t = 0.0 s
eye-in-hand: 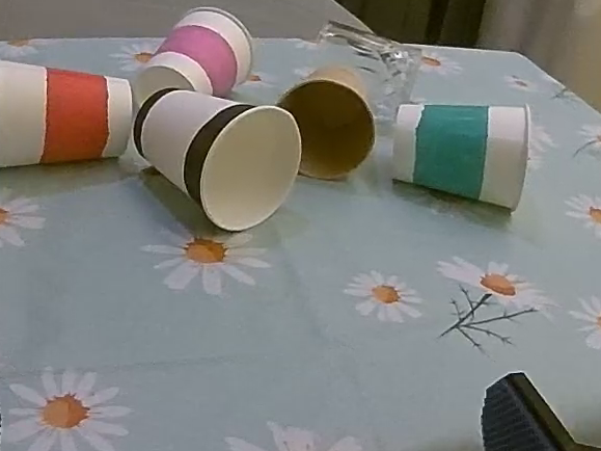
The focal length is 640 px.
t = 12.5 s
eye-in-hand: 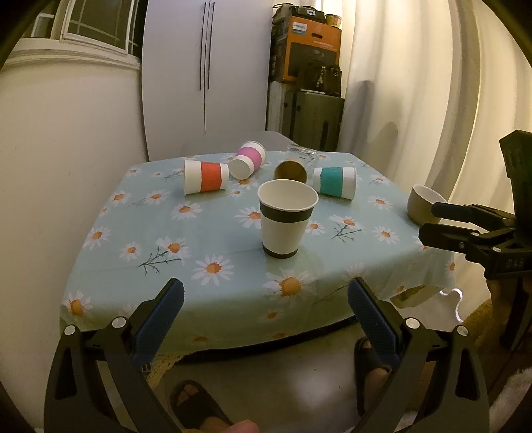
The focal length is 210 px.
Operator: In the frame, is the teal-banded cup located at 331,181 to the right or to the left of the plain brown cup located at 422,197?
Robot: left
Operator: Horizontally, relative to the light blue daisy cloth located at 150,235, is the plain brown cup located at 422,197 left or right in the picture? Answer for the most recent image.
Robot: right
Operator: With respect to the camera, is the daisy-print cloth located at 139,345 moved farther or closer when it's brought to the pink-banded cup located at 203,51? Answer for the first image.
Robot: farther
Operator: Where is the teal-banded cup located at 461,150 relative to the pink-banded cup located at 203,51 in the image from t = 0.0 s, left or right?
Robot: right
